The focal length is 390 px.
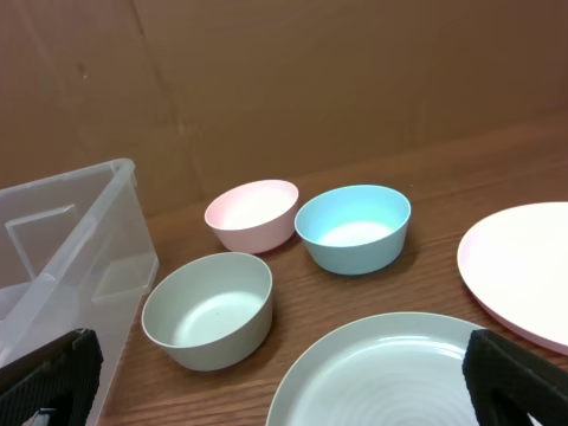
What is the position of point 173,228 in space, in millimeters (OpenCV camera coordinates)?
(-165, 24, 569)

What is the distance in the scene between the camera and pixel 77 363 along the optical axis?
0.085 meters

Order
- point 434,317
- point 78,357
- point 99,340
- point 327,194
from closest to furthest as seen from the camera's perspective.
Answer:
point 78,357 < point 434,317 < point 99,340 < point 327,194

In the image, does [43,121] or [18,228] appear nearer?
[18,228]

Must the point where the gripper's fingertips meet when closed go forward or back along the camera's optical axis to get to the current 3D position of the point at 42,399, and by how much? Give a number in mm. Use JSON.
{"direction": "back", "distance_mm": 22}

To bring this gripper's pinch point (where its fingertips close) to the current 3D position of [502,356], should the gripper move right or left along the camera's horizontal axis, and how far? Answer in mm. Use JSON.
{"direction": "right", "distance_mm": 48}

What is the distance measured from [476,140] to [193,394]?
530 millimetres

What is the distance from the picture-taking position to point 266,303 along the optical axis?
321mm

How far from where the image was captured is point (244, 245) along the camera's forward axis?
0.447 m

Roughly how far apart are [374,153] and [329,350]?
40.5 cm

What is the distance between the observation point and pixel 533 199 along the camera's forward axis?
0.424 metres

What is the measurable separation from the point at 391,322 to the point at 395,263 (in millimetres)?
94

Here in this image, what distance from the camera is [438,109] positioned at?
605mm

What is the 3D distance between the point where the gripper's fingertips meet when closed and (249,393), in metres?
0.228

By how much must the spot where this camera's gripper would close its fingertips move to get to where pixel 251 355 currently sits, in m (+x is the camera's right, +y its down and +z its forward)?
(-0.026, 0.087, 0.232)

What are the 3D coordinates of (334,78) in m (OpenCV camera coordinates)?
(0.074, -0.199, 0.568)

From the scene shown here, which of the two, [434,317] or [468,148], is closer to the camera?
[434,317]

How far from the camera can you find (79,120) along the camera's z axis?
1.838ft

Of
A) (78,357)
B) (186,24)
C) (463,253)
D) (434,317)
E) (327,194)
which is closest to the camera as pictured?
(78,357)

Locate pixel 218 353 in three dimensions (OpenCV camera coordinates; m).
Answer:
(-0.051, 0.110, 0.300)

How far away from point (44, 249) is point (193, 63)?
1.038 feet

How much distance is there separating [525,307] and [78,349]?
32.6 cm

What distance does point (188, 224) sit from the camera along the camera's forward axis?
1.867 feet

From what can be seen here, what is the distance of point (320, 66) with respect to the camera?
1.829 feet

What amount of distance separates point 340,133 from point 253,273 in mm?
322

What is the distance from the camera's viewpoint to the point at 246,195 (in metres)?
0.521
